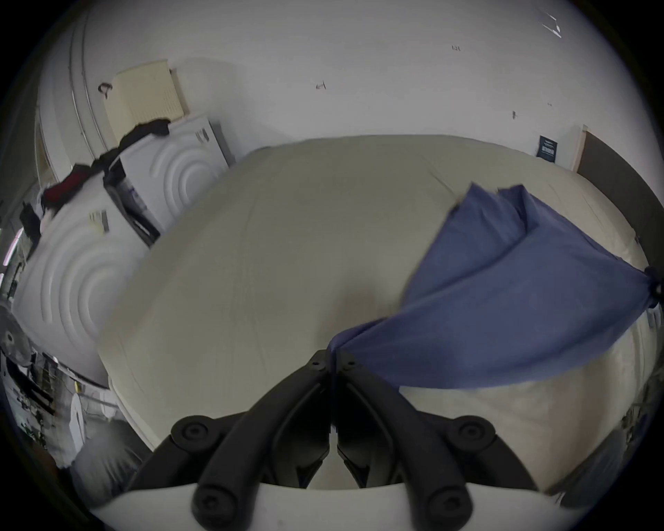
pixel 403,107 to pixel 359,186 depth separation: 20 cm
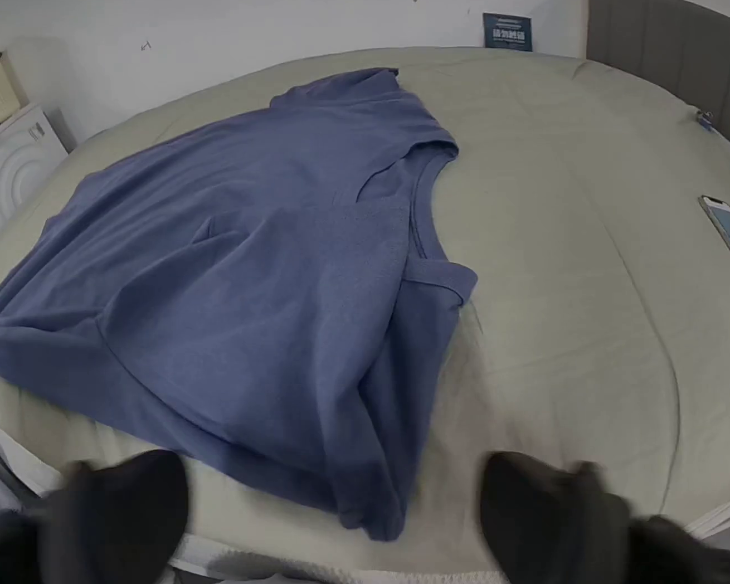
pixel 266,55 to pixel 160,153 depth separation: 48 cm
